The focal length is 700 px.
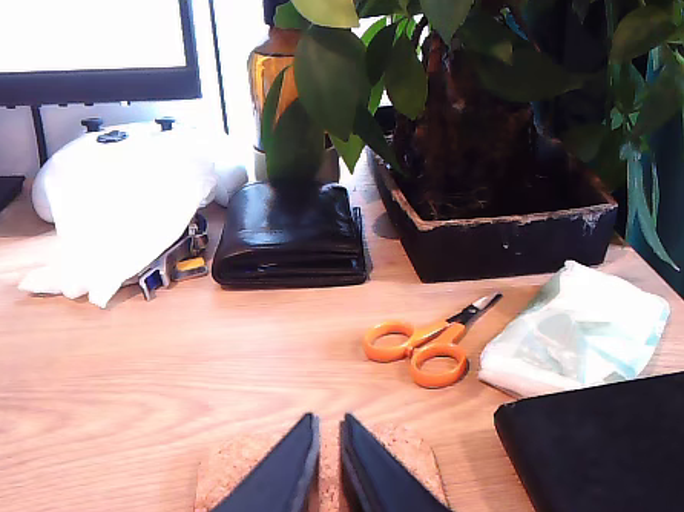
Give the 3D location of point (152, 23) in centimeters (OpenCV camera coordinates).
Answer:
(-10.3, -12.6, 38.2)

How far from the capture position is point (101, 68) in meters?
0.392

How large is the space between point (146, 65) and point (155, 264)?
116 millimetres

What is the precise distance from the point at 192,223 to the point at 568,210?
0.227 metres

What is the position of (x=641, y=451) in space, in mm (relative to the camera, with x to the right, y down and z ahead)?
(114, 75, 268)

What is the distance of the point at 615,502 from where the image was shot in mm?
249

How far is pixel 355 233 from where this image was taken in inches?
17.37

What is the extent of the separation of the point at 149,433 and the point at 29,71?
219 millimetres

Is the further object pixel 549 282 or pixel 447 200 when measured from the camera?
pixel 447 200

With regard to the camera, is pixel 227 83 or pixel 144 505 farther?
pixel 227 83

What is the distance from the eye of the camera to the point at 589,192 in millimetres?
425

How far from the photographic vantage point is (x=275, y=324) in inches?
15.36

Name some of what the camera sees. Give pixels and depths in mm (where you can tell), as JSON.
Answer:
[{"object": "black wallet", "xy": [287, 235], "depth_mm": 434}, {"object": "cork coaster", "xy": [407, 459]}, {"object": "plant pot", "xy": [493, 230], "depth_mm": 406}, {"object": "black slab", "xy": [660, 468], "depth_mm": 261}]

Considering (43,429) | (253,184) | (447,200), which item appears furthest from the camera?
(253,184)

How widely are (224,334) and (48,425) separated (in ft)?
0.333

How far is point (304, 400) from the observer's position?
13.12 inches

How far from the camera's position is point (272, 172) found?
495 millimetres

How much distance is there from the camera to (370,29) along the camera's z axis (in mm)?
394
